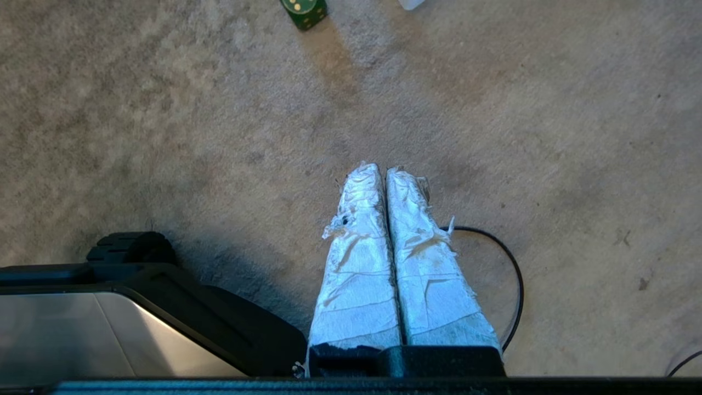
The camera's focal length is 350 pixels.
### Depth of the spot at (684, 123) from the viewer (mm)?
About 508 millimetres

### Is it the spot at (295, 35) or the spot at (122, 297) that's farther from the camera?
The spot at (295, 35)

### From this vantage point, how far off is the spot at (414, 68) (mm)?
About 502 millimetres

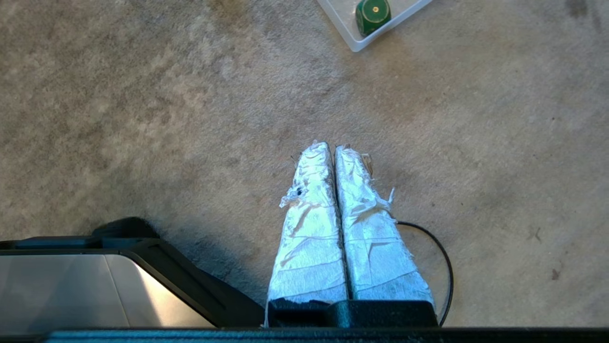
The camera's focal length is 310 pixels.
### Depth of the green die at (373, 15) from the viewer (mm)?
About 508 millimetres

### From this vantage point, how far off is the spot at (243, 180) (mm)?
About 573 millimetres

